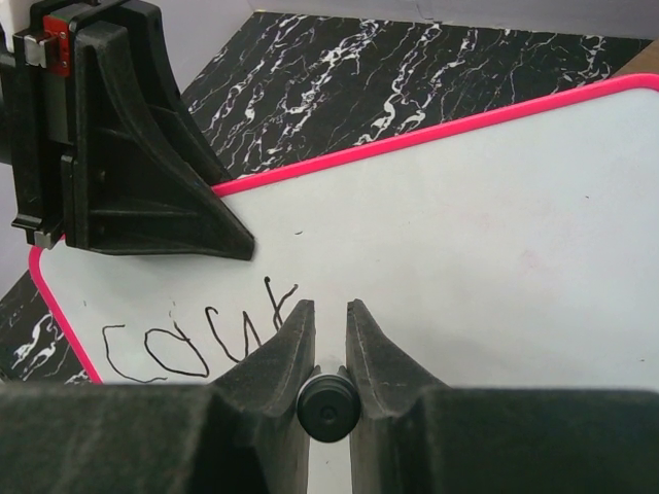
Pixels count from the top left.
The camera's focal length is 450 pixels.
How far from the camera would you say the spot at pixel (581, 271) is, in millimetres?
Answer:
220 mm
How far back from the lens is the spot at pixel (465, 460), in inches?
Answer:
1.3 in
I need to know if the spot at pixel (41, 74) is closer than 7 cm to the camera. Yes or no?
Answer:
no
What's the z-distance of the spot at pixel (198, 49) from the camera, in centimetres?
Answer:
80.8 cm
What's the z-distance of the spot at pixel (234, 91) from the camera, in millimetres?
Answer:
727 mm
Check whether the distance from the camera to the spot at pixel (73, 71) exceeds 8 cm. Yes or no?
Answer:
yes
